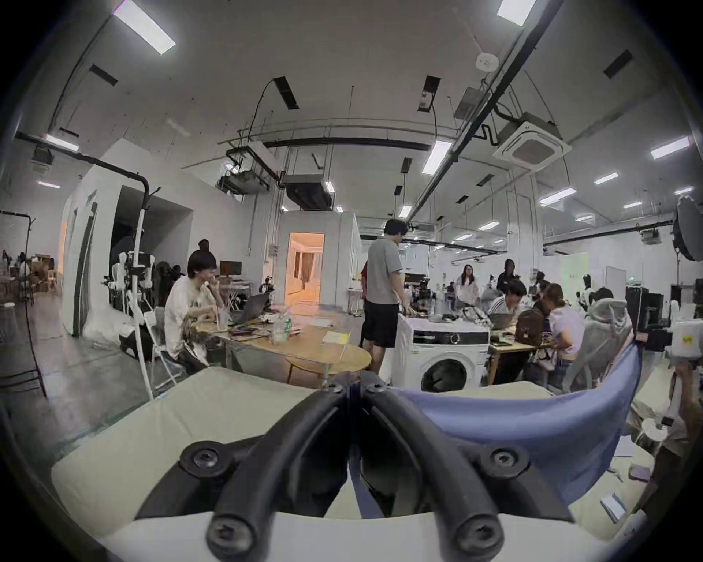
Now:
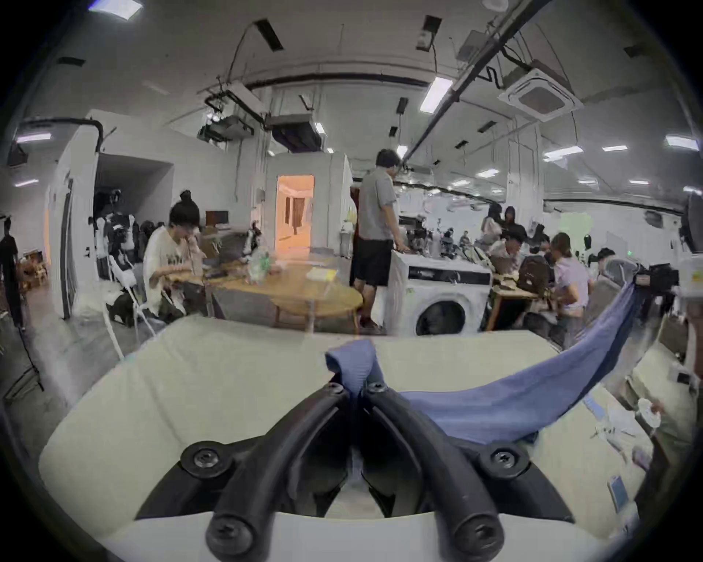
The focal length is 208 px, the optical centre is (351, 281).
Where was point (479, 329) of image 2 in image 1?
[480, 384]
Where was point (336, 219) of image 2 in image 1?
[344, 277]
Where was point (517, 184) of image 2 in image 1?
[516, 234]
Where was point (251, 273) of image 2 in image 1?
[274, 335]
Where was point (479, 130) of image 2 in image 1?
[478, 184]
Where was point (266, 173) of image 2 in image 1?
[278, 229]
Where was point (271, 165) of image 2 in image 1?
[284, 221]
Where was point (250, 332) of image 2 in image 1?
[272, 387]
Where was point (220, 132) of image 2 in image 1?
[237, 185]
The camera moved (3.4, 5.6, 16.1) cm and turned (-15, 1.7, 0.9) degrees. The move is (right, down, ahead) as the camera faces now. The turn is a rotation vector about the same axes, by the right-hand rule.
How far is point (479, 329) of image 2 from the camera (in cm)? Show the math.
In image 1: (480, 384)
Lens distortion: too large to triangulate
Depth by eye: about 127.7 cm
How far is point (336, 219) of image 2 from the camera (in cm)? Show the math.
In image 1: (344, 277)
Lens distortion: small
Corrected for the turn = (344, 277) rotated by (15, -1.7, -0.9) degrees = (337, 221)
Disparity in y = 221 - 219 = 2 px, too small to triangulate
Depth by eye: about 572.6 cm
